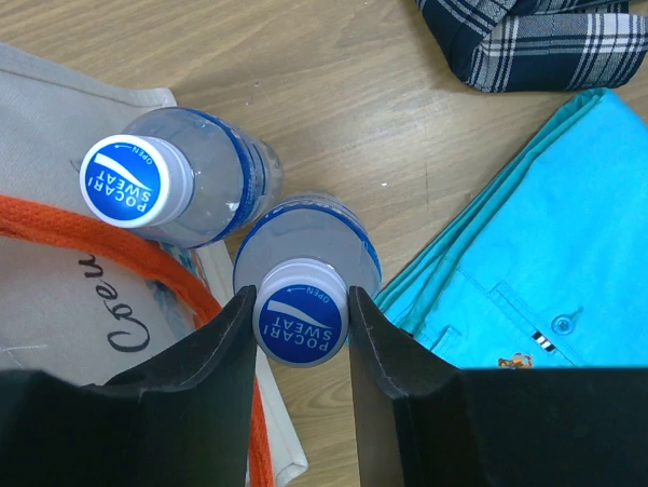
Question: I want to know how far pixel (298, 450) is from the camera.
Answer: Maybe 37.1 centimetres.

Question: I want to know how far the Pocari Sweat bottle near (309, 237) is from the camera.
Answer: Maybe 16.8 centimetres.

Question: I want to know how far pixel (266, 136) is from the camera.
Answer: Maybe 33.2 centimetres.

Question: I want to know how far pixel (550, 4) is from the camera.
Answer: Maybe 28.7 centimetres.

Question: I want to know how far pixel (425, 274) is from the camera.
Answer: Maybe 33.2 centimetres.

Question: I want to know how far pixel (501, 266) is from the camera.
Answer: Maybe 31.5 centimetres.

Question: Can you tell how far pixel (640, 371) is from the camera?
Answer: Roughly 3.4 centimetres.

